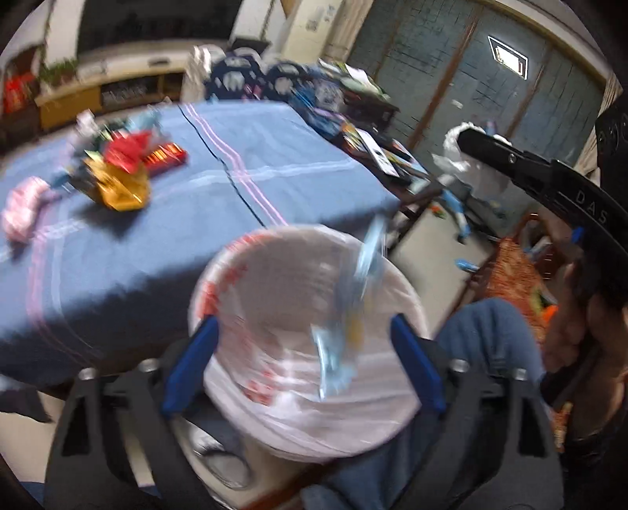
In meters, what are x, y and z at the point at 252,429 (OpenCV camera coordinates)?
(-0.043, 0.147, 0.156)

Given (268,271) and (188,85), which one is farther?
(188,85)

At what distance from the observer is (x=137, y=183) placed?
0.265 metres

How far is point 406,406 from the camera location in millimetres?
196

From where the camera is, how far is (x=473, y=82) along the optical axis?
1393 mm

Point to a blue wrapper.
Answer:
[353,306]

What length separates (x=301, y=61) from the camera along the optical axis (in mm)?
2078

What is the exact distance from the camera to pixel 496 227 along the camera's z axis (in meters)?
1.695

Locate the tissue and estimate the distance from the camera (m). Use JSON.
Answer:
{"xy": [456, 153], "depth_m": 0.126}

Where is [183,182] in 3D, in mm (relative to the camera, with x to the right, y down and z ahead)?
(-188, -109, 333)

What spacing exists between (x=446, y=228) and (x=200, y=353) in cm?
186.1

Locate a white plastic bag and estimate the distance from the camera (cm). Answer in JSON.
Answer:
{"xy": [275, 298], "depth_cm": 38.8}

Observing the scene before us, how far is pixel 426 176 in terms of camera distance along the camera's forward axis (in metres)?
0.690

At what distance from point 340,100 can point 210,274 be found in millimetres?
656

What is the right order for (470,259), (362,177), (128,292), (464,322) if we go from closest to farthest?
(128,292) < (464,322) < (362,177) < (470,259)

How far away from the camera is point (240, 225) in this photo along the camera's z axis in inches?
12.19

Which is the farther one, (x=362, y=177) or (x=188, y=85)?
(x=188, y=85)

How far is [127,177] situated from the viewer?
24.7 cm

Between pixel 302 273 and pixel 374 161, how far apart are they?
40.6cm

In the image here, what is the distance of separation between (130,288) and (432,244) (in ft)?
4.948
